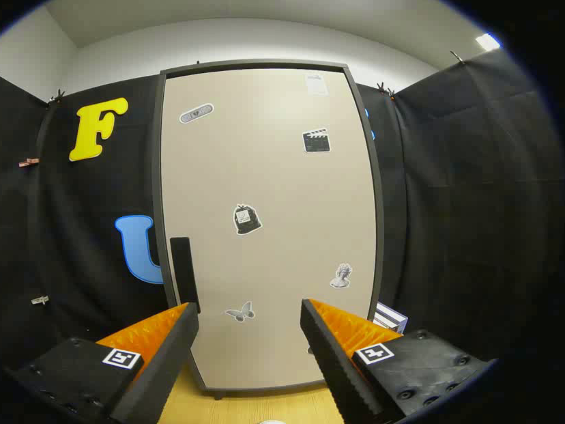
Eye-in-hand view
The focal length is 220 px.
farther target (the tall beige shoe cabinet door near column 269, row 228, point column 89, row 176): point column 89, row 176
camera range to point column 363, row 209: 30.4 cm
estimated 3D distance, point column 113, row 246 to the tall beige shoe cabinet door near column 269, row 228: 70.2 cm
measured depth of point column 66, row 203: 57.9 cm
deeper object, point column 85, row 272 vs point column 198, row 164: point column 85, row 272
